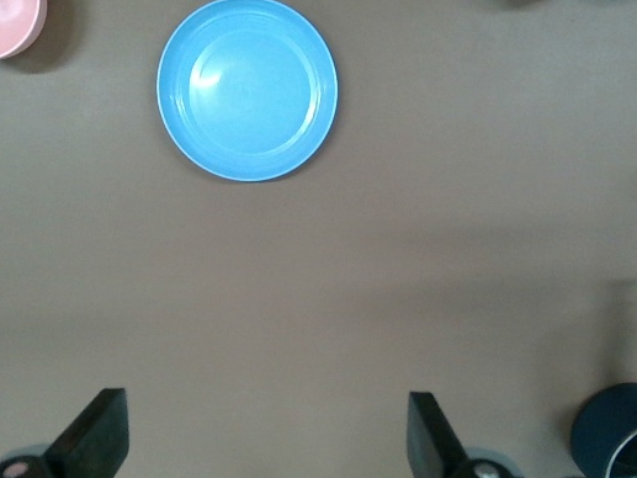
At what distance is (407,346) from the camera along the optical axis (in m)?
0.619

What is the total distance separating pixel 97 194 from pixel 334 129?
29.0 cm

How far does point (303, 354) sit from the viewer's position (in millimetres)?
613

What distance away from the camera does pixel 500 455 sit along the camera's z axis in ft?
2.173

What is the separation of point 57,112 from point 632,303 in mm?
749

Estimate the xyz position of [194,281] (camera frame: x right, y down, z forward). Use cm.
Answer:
(-15.4, 5.2, 58.5)

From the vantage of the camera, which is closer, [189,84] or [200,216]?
[189,84]

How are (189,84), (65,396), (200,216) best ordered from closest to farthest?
(189,84), (200,216), (65,396)

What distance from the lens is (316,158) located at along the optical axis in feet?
1.846

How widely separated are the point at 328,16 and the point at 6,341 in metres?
0.559

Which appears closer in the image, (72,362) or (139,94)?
(139,94)

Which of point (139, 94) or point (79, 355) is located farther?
point (79, 355)

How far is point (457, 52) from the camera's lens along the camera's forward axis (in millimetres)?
547

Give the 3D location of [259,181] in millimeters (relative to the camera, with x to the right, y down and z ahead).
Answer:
(-71, -68, 564)

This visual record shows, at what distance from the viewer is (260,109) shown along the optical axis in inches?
21.25

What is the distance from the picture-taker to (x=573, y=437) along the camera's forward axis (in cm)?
65.2

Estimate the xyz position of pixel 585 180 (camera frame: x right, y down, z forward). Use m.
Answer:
(0.326, -0.072, 0.588)

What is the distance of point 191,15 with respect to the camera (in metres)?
0.503

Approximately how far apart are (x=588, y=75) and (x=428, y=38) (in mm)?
196

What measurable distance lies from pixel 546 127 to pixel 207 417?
0.558 meters

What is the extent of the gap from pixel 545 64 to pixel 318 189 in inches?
11.84

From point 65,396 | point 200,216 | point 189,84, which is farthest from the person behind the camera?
point 65,396

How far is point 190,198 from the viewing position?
0.564 m
